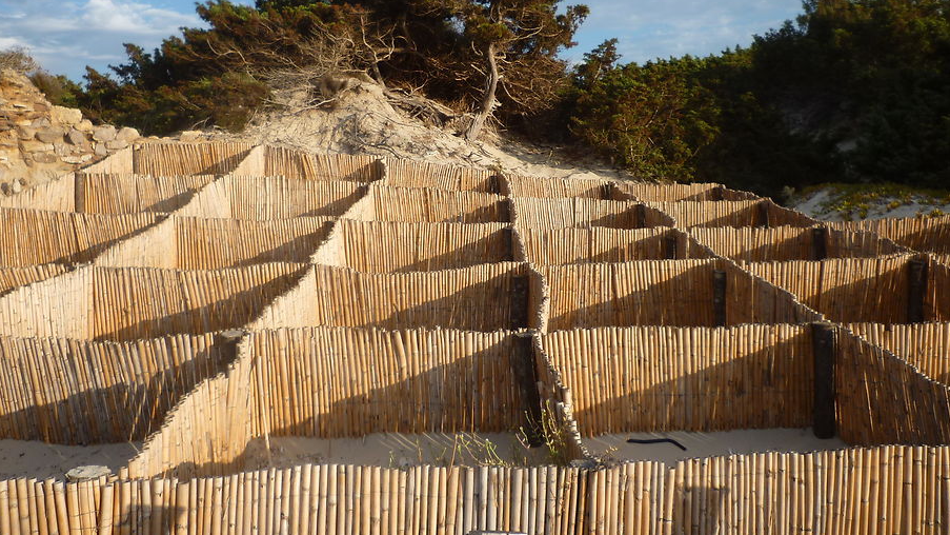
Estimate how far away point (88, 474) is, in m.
3.73
